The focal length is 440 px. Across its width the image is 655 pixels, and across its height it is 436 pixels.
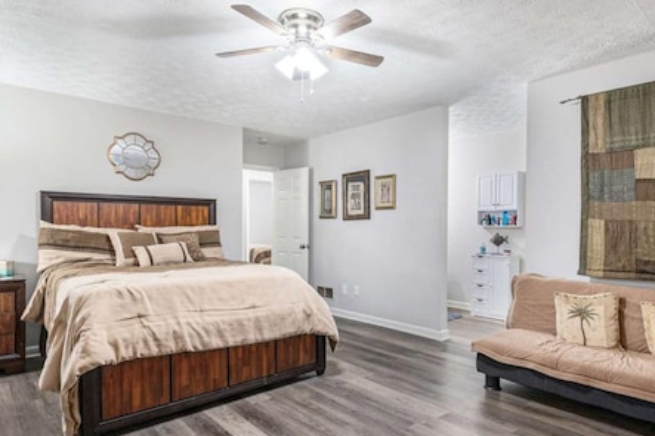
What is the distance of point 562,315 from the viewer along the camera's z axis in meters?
3.09

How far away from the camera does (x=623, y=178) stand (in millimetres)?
3226

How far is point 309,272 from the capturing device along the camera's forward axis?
6.44m

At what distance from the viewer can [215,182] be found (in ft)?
18.3

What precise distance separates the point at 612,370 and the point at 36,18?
167 inches

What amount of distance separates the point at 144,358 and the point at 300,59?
212cm

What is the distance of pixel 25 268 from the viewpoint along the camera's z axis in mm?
4470

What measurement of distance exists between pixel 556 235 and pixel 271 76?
9.40ft

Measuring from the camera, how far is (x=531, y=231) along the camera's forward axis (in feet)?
12.6

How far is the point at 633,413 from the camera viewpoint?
2378mm

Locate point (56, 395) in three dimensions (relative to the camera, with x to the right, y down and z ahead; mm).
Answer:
(-1960, 1301, 3289)

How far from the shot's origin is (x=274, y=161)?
6.96 metres

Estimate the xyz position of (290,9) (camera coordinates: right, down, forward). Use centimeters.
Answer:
(-21, -125, 272)

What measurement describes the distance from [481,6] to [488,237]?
4297mm

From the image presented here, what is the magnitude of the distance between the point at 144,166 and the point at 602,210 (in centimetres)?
461

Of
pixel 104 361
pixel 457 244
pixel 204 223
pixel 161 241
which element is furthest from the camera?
pixel 457 244

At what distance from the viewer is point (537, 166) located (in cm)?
383

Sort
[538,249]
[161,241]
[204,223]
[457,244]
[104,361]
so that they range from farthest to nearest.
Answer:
[457,244] → [204,223] → [161,241] → [538,249] → [104,361]

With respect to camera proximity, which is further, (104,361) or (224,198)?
(224,198)

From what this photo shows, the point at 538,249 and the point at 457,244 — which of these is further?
the point at 457,244

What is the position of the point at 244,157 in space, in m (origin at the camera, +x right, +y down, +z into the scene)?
(-1.21, -0.89, 6.68)

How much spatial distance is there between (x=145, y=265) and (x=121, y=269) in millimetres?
366

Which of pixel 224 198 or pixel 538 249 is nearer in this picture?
pixel 538 249
